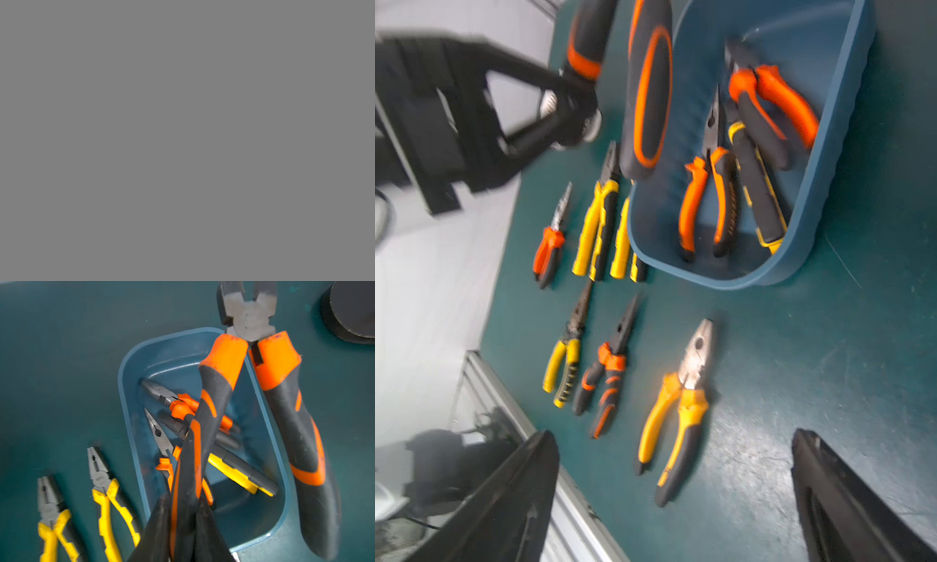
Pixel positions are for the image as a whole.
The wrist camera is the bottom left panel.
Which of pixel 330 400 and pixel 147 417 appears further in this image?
pixel 330 400

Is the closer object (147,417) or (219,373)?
(219,373)

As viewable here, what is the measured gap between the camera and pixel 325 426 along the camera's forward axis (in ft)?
0.895

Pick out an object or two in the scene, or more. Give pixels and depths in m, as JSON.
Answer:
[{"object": "held pliers", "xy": [251, 327], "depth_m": 0.076}, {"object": "storage box", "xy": [124, 397], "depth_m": 0.180}]

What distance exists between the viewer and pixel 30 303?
0.251m

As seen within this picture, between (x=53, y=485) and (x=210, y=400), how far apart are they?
26.1 centimetres

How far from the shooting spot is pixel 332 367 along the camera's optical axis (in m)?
0.288

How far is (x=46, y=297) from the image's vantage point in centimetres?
25.4

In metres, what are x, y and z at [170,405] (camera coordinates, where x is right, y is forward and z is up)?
(-0.027, 0.238, 0.023)

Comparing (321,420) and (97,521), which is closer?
(97,521)

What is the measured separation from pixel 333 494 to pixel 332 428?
256 mm

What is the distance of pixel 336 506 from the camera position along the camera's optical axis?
0.086 m

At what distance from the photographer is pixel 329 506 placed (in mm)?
84

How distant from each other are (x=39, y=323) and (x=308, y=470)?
1.280 feet

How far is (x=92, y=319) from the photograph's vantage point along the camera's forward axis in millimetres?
257

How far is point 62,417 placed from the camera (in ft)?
0.769

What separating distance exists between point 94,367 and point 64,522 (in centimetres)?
21.1

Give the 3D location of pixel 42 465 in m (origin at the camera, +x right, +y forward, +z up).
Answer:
(-0.213, 0.225, -0.060)
